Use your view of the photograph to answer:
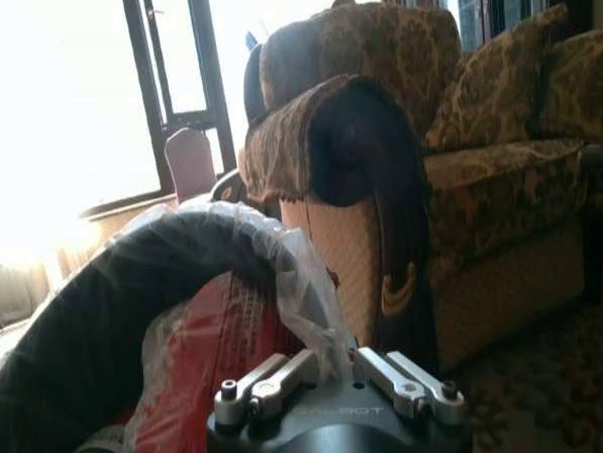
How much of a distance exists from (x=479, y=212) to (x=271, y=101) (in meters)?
0.815

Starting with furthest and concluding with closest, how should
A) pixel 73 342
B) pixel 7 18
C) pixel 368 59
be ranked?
pixel 7 18 > pixel 368 59 > pixel 73 342

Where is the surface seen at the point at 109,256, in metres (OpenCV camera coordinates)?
(-0.153, 0.018, 0.266)

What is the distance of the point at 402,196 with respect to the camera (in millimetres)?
794

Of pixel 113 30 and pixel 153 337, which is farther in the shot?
pixel 113 30

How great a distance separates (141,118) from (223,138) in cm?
74.4

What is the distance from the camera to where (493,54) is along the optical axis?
1198 mm

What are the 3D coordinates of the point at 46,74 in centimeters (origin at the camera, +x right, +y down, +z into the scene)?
(-214.5, -95.9, 283.9)

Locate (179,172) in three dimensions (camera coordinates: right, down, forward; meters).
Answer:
(-1.095, -0.361, 2.987)

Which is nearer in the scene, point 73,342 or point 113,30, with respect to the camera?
point 73,342

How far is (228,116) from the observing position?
10.844ft

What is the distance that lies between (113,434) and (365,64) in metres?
1.357

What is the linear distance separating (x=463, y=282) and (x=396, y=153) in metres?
0.337

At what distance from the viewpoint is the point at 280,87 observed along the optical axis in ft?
4.216

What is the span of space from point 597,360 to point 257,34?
2.301 m

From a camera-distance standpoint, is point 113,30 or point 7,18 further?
point 113,30

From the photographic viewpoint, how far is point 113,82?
301.4 centimetres

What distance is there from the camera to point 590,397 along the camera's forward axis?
777 millimetres

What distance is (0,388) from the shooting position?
8.52 inches

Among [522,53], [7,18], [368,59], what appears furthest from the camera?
[7,18]

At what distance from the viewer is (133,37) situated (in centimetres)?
305.4

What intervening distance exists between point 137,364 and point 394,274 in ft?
2.144

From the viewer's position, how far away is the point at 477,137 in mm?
1187
